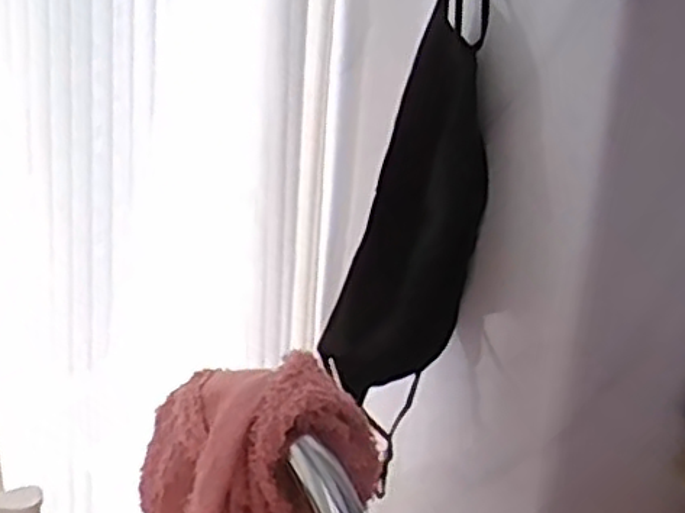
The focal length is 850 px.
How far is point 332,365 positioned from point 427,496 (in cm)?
15.9

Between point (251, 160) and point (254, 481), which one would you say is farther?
point (251, 160)

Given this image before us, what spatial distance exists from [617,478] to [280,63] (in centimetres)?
47.2

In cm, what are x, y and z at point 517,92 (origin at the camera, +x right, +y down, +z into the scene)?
(11.3, -10.6, 54.8)

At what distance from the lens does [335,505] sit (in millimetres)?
408

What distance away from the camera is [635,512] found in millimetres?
765

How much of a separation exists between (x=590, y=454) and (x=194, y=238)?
401 mm

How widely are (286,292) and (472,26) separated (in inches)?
10.34

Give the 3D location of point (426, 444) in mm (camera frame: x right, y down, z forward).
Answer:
(65, 146, 658)

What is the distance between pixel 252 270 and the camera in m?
0.67

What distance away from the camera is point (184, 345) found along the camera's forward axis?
26.77 inches

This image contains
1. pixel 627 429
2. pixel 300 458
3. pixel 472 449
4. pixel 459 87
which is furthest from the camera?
pixel 627 429

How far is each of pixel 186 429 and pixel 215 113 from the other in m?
0.28

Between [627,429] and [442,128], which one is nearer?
[442,128]

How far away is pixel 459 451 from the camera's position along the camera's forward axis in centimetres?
64.5

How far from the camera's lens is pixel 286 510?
43.9 centimetres

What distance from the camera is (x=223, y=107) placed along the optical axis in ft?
2.12

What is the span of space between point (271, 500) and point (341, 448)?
44 millimetres

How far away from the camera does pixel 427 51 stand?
530 mm

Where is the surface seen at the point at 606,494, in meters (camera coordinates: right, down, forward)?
(0.239, 0.216, 0.768)

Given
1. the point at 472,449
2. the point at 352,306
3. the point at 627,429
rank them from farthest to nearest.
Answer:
the point at 627,429 > the point at 472,449 > the point at 352,306

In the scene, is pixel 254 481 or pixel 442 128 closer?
pixel 254 481

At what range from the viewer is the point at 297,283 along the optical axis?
26.93 inches
